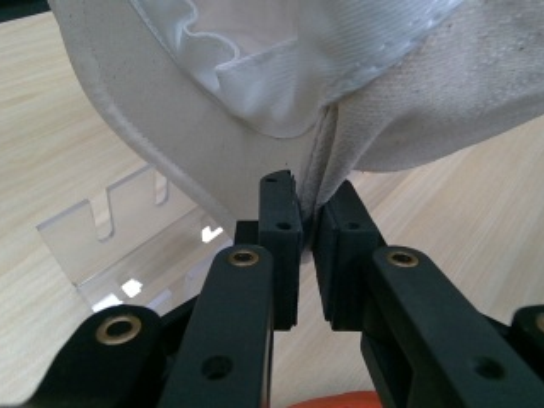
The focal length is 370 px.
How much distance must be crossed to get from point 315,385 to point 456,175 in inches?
9.19

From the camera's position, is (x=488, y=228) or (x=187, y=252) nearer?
(x=187, y=252)

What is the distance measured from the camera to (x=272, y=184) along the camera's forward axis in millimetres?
109

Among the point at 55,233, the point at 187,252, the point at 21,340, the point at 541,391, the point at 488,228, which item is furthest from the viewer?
the point at 488,228

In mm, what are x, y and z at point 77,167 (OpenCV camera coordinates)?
(-144, -27, 275)

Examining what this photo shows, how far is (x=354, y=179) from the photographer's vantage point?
0.314 metres

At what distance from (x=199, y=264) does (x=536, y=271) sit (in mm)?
262

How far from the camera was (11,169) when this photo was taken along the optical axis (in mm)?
265

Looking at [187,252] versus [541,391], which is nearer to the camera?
[541,391]

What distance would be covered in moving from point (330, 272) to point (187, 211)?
19.3cm

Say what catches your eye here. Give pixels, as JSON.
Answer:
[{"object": "clear rack", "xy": [135, 243]}]

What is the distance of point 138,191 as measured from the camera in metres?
0.208

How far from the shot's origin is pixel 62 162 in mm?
276

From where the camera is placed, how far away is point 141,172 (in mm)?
201

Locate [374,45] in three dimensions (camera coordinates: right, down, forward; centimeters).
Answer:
(2.0, -3.1, 7.2)

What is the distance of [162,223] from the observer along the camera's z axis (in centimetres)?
24.7

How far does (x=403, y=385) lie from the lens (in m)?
0.066

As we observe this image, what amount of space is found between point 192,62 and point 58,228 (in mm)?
101
